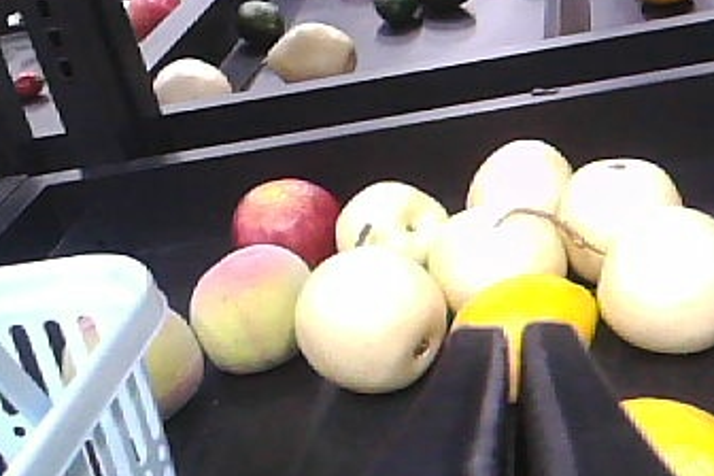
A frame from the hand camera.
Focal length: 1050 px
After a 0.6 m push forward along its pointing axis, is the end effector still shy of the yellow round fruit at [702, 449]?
No.
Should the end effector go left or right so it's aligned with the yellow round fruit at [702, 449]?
right
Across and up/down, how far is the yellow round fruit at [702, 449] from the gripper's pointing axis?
0.084 m right / 0.206 m down.
